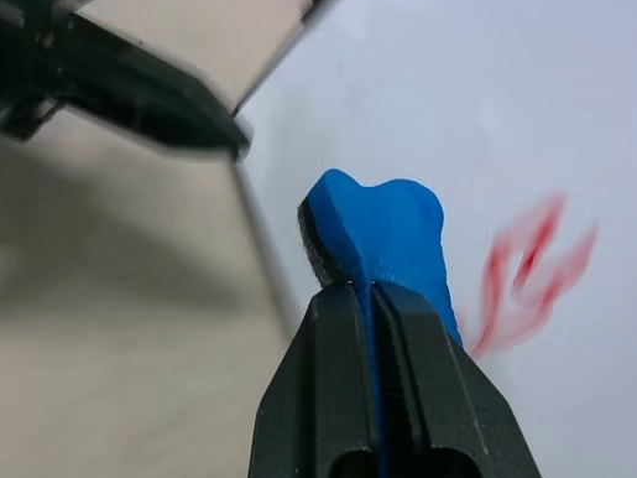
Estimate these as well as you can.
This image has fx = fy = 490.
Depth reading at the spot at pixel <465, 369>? 7.0 centimetres
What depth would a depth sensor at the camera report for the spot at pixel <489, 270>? 16.3 centimetres
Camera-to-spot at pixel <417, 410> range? 6.5 centimetres
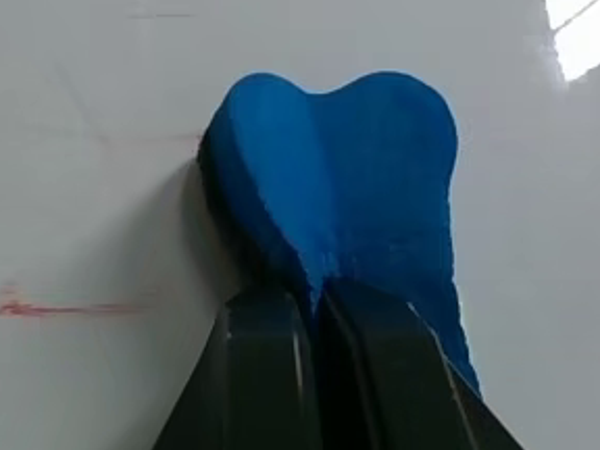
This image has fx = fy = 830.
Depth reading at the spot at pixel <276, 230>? 10.0 centimetres
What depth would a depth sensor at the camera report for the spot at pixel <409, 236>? 10.8 centimetres
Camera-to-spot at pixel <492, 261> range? 12.9 centimetres
